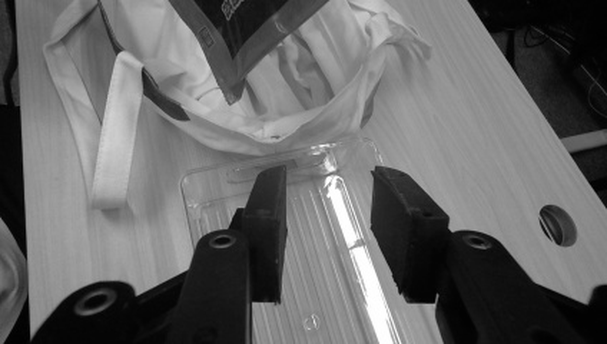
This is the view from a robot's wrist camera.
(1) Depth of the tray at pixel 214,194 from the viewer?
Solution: 295 mm
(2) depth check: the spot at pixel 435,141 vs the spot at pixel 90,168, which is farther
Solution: the spot at pixel 435,141
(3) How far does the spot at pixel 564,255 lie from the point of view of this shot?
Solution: 344 mm
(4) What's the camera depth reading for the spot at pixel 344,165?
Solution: 325 mm
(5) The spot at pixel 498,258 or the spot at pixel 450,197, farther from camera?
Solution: the spot at pixel 450,197
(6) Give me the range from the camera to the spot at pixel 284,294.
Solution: 274 mm
